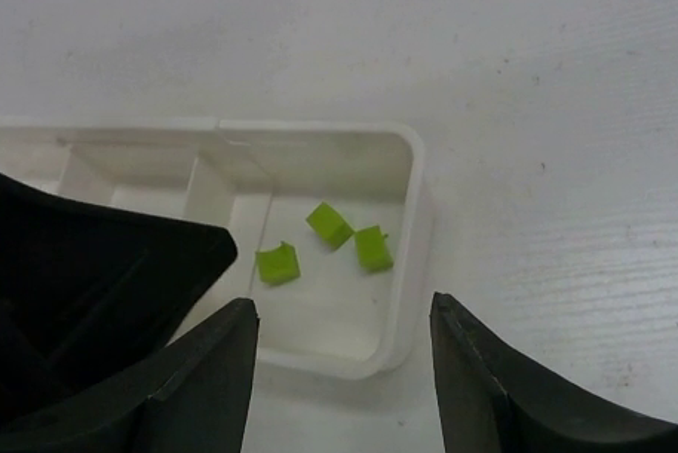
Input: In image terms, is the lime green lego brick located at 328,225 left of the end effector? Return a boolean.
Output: True
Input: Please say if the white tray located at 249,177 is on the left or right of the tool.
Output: Left, as far as I can tell.
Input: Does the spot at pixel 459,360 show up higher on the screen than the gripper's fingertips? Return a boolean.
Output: False.
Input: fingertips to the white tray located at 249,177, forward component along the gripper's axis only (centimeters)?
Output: Still 13.3 cm.
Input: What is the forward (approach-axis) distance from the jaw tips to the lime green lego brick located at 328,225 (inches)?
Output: 3.9 in more.
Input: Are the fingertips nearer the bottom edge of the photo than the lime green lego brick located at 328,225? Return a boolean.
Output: True.
